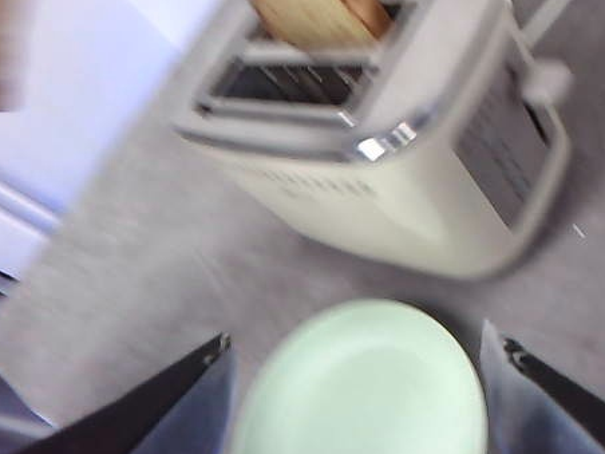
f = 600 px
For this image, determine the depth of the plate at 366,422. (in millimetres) About 423mm.
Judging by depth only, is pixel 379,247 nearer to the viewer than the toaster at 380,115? no
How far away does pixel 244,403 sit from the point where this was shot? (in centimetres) Estimated at 53.0cm.
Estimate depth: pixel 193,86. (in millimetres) The camera is 470mm from pixel 193,86.
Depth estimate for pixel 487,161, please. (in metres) Roughly 0.361m.
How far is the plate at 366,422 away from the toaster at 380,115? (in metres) Straight line: 0.220m.
